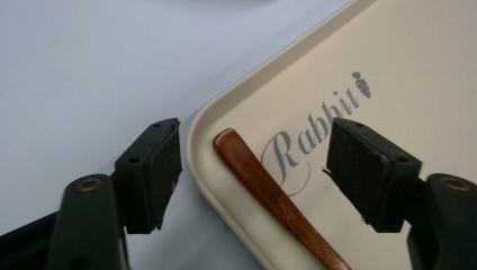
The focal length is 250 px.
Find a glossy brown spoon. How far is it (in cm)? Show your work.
Location: (232, 150)
Opposite edges: (270, 213), (288, 198)
Span in pixels = sqrt((288 - 270)**2 + (213 - 198)**2) = 23 px
True span ~ 1.2 cm
Depth = focal length * true span / span in pixels = 250 * 1.2 / 23 = 13.0 cm
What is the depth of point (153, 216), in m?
0.07
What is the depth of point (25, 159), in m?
0.12
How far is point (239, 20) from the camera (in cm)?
17.0
